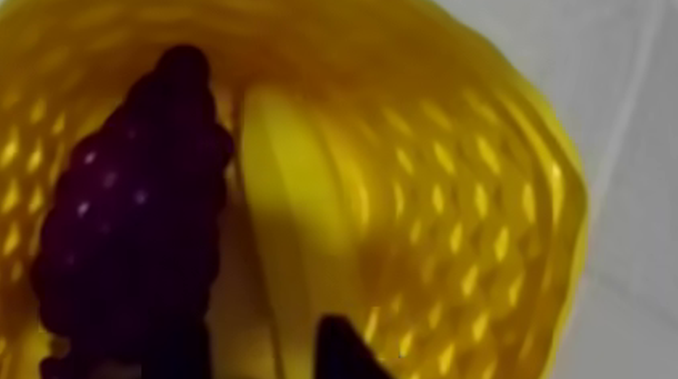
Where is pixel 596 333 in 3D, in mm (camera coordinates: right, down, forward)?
(137, 74, 303)

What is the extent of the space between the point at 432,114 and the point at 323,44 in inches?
1.79

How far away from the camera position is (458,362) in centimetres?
21.1

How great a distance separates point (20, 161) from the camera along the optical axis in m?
0.153

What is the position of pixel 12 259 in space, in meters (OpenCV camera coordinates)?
(-0.090, 0.019, 0.156)

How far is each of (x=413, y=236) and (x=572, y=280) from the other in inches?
2.78

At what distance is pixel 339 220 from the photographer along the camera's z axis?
0.243m

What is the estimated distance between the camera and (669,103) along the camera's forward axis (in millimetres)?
318

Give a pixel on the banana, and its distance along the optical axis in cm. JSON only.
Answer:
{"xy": [293, 201], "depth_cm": 23.5}

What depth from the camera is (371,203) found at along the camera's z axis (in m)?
0.246

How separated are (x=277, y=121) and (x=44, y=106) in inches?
3.53

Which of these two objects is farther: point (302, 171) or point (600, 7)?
point (600, 7)

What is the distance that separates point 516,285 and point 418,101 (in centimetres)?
6.9

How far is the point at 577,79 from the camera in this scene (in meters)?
0.295

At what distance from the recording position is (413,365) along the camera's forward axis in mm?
224

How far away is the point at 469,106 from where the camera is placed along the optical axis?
0.190m

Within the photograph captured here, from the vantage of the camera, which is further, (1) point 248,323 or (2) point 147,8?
(1) point 248,323

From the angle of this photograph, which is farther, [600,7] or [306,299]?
[600,7]

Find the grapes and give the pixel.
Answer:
(134, 217)
